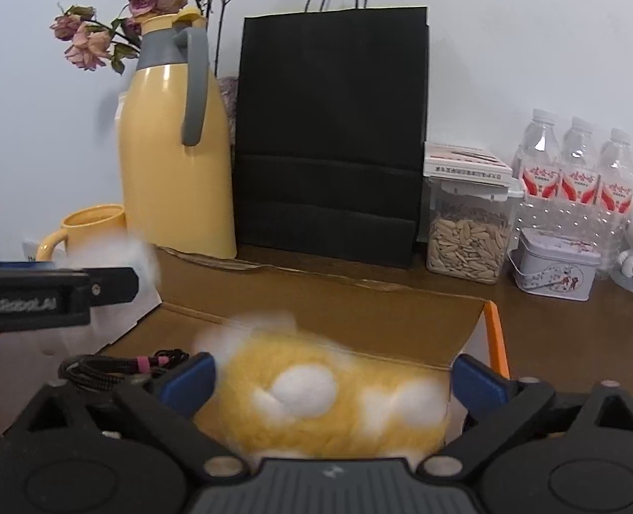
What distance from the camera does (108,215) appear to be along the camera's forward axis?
1.513ft

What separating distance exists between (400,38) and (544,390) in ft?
1.343

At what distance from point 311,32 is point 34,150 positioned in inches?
35.74

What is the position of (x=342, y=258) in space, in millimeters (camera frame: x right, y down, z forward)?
(34, 2, 493)

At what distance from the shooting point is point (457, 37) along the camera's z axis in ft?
1.443

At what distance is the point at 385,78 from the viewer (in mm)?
395

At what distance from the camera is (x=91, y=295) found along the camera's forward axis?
0.433ft

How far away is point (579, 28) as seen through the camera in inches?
14.28

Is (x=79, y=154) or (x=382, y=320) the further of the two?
(x=79, y=154)

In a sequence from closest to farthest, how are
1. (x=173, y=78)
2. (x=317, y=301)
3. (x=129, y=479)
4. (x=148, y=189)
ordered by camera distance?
1. (x=129, y=479)
2. (x=317, y=301)
3. (x=173, y=78)
4. (x=148, y=189)

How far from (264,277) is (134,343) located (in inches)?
5.46

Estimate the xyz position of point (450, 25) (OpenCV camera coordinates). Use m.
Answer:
(0.187, -0.335, 0.436)

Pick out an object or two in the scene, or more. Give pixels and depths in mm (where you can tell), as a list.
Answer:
- seed jar (469, 232): 412 mm
- tin (554, 268): 383 mm
- black cable (117, 366)
- box (333, 307): 294 mm
- yellow thermos jug (173, 147): 366 mm
- black paper bag (333, 132): 447 mm

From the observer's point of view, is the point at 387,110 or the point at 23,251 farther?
the point at 23,251

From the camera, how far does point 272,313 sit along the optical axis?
0.318m

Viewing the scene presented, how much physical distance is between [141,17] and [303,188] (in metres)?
0.322

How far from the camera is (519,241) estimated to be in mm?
429

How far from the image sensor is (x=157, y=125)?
0.356 meters
